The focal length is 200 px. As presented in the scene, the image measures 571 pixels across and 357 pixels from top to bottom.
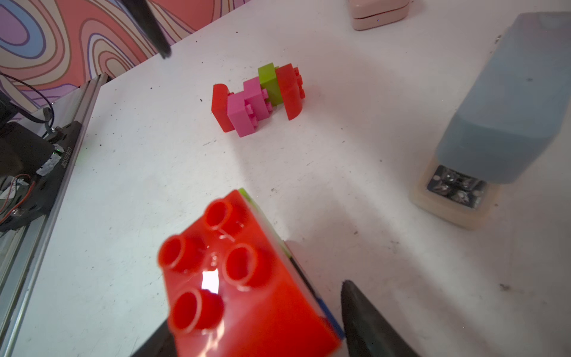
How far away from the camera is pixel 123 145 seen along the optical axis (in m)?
0.303

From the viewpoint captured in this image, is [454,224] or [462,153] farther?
[454,224]

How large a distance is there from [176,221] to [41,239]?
19.2 centimetres

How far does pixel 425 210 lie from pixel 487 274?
0.043 m

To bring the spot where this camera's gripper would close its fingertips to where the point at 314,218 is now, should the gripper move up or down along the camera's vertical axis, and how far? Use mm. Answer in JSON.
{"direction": "up", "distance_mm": 21}

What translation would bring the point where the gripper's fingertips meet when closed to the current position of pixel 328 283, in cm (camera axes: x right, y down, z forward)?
(3.4, 1.4, 3.8)

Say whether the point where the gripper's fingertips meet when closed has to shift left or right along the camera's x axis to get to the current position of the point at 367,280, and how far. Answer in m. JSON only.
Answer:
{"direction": "right", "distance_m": 0.058}

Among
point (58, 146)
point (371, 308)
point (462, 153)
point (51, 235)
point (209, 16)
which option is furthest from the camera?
point (209, 16)

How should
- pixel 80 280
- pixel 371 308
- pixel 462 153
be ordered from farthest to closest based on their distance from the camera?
pixel 80 280 > pixel 462 153 > pixel 371 308

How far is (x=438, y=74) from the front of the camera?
0.198m

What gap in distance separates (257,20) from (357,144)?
371 millimetres

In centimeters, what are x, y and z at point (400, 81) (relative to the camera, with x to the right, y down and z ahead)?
(13.0, -9.4, 20.9)

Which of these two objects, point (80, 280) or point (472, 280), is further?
point (80, 280)

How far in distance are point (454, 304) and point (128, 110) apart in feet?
1.568

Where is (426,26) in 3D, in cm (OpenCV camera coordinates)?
(18.3, -17.2, 24.3)

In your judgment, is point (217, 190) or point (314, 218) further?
point (217, 190)

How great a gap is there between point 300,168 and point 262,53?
0.234 meters

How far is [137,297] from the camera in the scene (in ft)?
0.549

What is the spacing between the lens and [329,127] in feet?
0.668

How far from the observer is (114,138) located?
32.1cm

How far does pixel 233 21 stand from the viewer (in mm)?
450

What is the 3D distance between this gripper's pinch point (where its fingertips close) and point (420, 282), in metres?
0.089

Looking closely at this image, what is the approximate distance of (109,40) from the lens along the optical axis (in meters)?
0.480

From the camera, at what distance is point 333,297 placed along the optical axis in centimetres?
12.8

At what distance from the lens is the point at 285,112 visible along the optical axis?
0.776 ft

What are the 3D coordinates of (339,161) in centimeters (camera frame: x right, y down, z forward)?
(5.6, -1.4, 17.9)

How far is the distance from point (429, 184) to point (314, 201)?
0.080m
